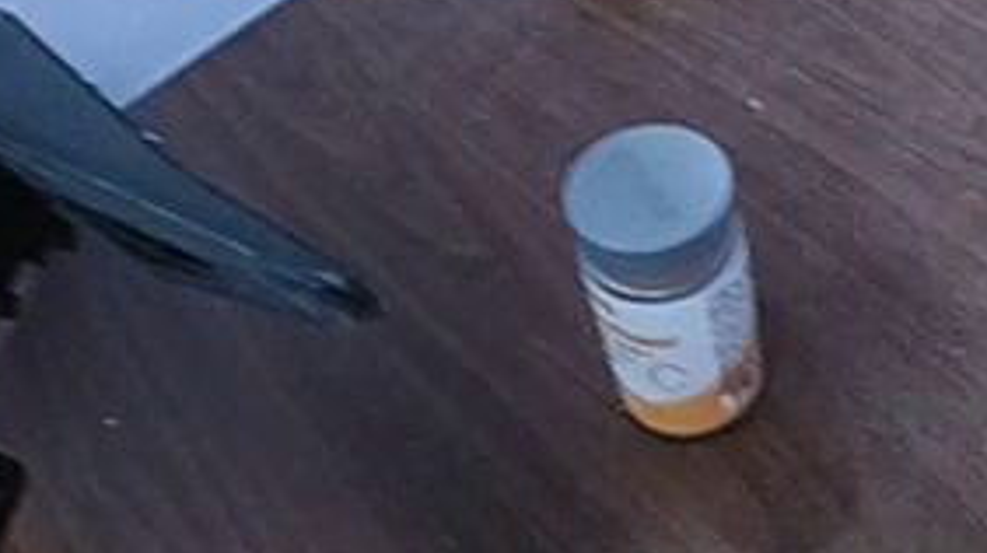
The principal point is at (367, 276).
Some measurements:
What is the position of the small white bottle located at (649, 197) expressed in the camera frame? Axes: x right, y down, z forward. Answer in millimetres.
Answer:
(83, -23, 346)
